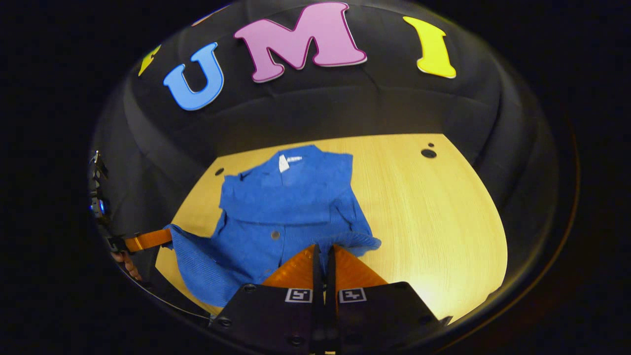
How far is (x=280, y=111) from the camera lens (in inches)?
19.86

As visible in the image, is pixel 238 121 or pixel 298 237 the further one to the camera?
pixel 238 121

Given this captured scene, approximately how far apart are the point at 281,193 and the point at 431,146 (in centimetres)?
54.8

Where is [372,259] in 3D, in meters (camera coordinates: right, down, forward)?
(0.107, 0.169, 0.254)

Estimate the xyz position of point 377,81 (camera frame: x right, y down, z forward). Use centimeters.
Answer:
(18.9, -35.3, 36.8)

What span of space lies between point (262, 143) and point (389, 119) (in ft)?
1.758

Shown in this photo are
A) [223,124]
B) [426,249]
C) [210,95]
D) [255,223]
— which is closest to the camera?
[426,249]

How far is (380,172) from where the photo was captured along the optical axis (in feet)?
1.383

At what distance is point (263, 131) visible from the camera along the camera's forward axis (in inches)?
23.30

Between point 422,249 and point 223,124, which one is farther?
point 223,124

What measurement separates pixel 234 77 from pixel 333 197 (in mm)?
558

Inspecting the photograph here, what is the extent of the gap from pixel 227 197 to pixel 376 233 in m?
0.403

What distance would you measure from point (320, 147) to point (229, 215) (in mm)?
411

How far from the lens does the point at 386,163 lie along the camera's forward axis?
44.1 centimetres

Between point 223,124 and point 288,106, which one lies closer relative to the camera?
point 288,106

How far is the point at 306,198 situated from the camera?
38.0 cm

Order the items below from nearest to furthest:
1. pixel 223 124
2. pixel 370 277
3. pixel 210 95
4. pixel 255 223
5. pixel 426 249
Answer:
1. pixel 370 277
2. pixel 426 249
3. pixel 255 223
4. pixel 210 95
5. pixel 223 124

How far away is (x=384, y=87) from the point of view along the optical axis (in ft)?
1.251

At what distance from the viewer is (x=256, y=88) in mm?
420

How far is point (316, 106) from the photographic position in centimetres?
48.1

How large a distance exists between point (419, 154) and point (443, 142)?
0.175 meters

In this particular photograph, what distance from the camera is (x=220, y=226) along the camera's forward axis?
0.358 meters

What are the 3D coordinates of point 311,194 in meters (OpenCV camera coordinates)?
(-0.014, 0.036, 0.389)
